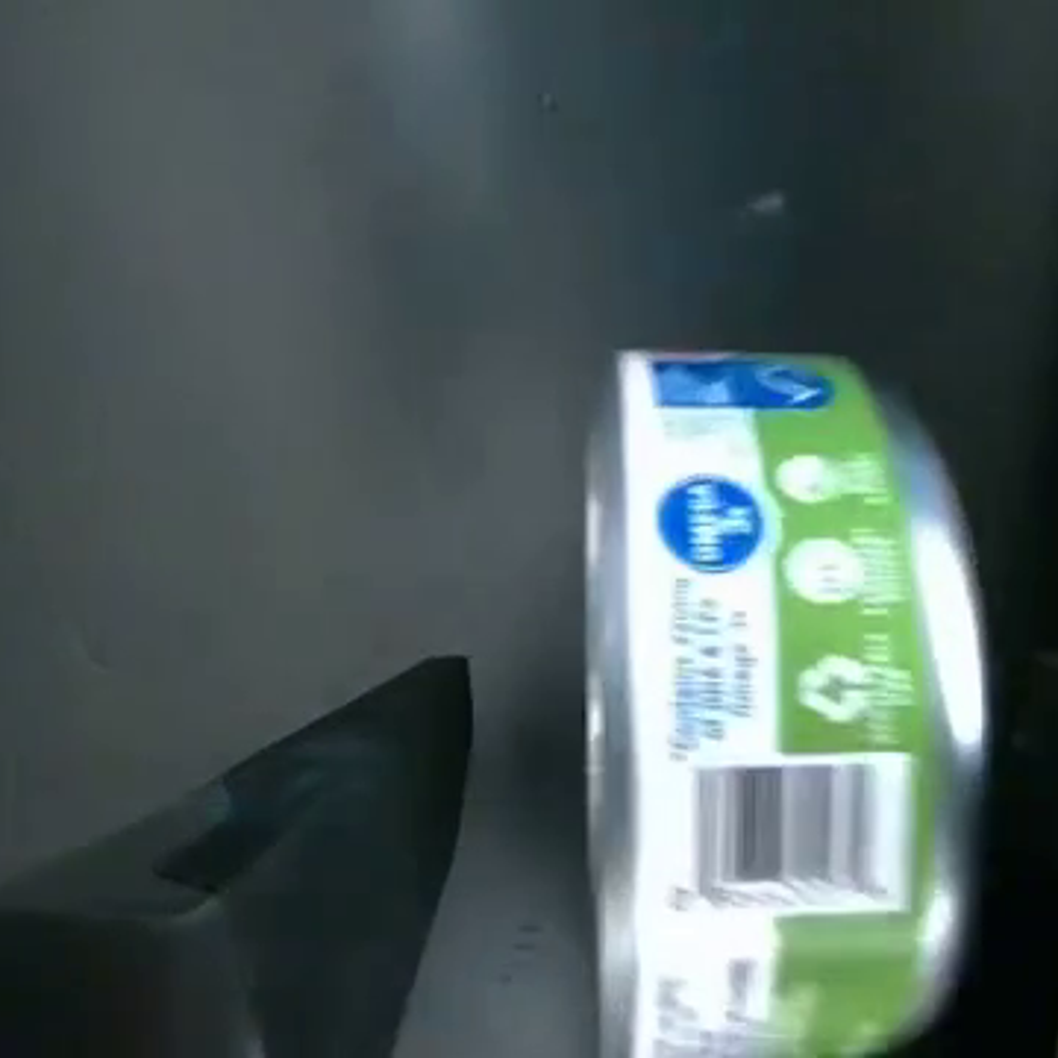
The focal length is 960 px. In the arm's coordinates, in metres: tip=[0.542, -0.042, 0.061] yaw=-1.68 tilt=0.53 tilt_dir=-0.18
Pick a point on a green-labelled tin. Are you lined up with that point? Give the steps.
Green-labelled tin: at (786, 692)
Going straight down, the gripper lands at: (762, 695)
Error right in the image ≈ -0.001 m
Error up in the image ≈ 0.001 m
Image right, in the arm's axes = (cos(yaw), sin(yaw)) = (cos(-1.68), sin(-1.68)) = (-0.109, -0.994)
Image up, in the arm's axes = (-sin(yaw), cos(yaw)) = (0.994, -0.109)
Move = error right × image right + error up × image up = -0.001 × (-0.109, -0.994) + 0.001 × (0.994, -0.109) = (0.001, 0.001) m
Goal = tip + move = (0.542, -0.042) + (0.001, 0.001) = (0.543, -0.041) m
Length of the move = √(0.001² + 0.001²) = 0.001 m
Lined up (within 0.02 m)? 0.001 < 0.02, so yes
